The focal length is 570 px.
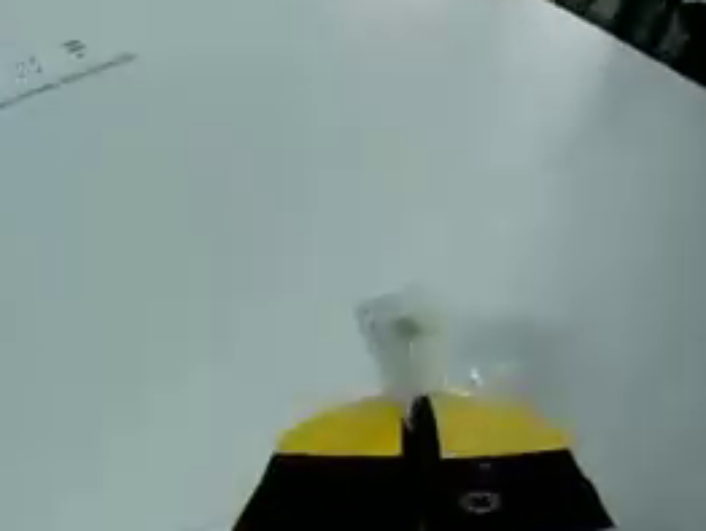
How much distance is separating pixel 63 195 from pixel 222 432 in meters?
0.157

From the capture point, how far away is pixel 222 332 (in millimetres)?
254

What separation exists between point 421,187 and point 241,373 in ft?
0.529

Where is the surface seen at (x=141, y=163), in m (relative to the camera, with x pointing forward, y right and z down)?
(0.311, -0.123, -0.054)

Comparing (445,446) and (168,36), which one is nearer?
(445,446)

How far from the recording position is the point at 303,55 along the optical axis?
412 mm

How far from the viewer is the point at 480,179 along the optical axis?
0.352 meters

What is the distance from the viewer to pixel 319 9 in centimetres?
46.5

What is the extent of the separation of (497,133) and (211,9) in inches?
10.18

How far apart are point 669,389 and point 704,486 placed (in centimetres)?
5.9

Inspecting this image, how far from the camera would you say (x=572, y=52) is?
49.9 centimetres

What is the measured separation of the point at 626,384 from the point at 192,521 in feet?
0.693

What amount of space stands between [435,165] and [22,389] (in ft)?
0.880

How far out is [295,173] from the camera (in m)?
0.327

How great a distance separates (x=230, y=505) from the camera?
0.675 feet

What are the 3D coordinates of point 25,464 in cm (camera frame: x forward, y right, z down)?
(19.4, -13.1, 8.8)

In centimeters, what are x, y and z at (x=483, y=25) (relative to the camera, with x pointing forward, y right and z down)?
(50.2, 12.5, -22.8)

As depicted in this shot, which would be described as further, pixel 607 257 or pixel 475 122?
pixel 475 122

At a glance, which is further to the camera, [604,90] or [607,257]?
[604,90]

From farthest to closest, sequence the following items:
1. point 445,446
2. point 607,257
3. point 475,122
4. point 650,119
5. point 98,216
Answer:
1. point 650,119
2. point 475,122
3. point 607,257
4. point 98,216
5. point 445,446

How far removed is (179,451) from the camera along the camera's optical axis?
0.216 m

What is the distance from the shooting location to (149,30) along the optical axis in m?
0.400

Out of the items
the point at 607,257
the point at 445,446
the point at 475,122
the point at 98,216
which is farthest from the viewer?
the point at 475,122
